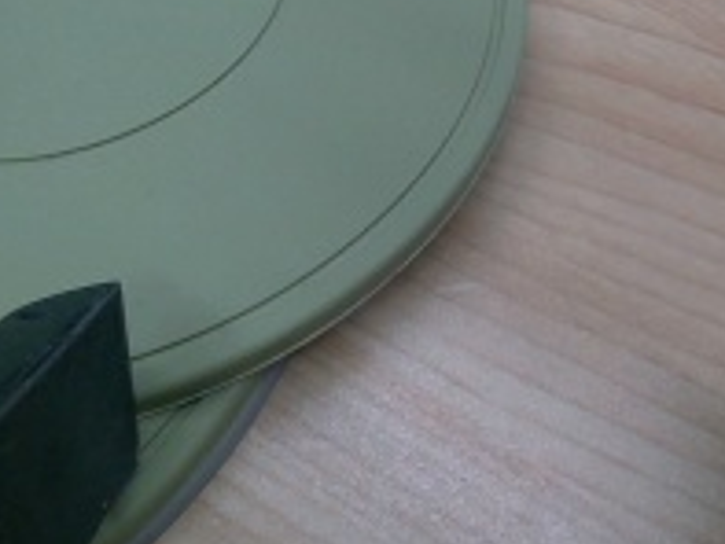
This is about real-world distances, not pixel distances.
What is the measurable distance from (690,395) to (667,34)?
7.1 centimetres

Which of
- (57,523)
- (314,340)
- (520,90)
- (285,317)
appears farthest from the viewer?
(520,90)

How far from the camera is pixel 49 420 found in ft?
0.241

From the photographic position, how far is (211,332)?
0.097m

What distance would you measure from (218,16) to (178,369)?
5.4 cm

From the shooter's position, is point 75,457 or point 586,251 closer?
point 75,457

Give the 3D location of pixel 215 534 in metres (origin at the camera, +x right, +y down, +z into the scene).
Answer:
(-0.019, 0.035, 0.108)

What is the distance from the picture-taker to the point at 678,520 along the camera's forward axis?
106mm

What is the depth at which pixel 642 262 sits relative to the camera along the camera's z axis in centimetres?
12.4

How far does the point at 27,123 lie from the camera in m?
0.108

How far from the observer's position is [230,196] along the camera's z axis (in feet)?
0.349

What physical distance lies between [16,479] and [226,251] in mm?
41

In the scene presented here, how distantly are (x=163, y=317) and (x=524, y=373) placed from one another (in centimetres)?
5.2

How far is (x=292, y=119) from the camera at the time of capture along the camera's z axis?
11.1cm

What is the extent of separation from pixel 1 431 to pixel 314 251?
51 millimetres

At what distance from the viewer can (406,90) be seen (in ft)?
0.365

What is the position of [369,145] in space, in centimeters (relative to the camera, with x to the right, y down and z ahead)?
(0.1, -1.8, 11.5)

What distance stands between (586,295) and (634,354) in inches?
0.45

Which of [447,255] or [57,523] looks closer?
[57,523]

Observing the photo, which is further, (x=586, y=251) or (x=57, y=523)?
(x=586, y=251)

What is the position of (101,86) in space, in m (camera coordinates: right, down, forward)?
(-0.035, -0.025, 0.111)

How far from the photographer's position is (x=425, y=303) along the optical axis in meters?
0.122

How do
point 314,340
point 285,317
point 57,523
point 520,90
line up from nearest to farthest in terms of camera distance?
point 57,523 → point 285,317 → point 314,340 → point 520,90
